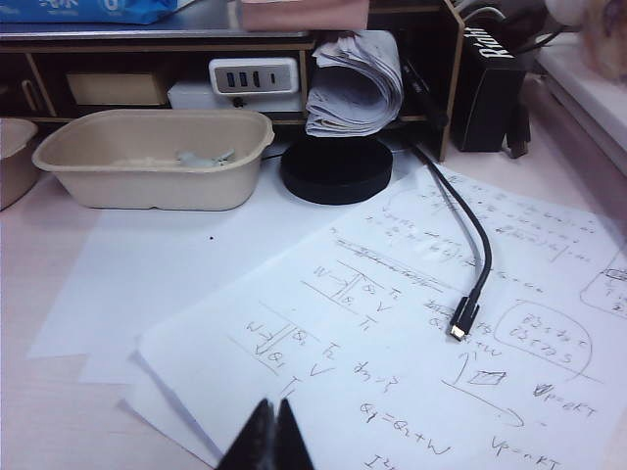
How far from the camera would you say the surface at (551, 118) is?
Answer:
about 49.2cm
So which is further, the surface at (611, 76) or the surface at (341, 335)?
Answer:
the surface at (611, 76)
Is the surface at (313, 320) less than 44cm away from where the picture was taken? Return a boolean.
Answer:
true
which of the surface at (250, 117) and the surface at (488, 379) does the camera see from farther away
Answer:
the surface at (250, 117)
From the camera, how far is the surface at (274, 278)?
Answer:
about 30.3cm
Work out how far the surface at (611, 76) is from the surface at (341, 335).
Answer:
about 36.1cm
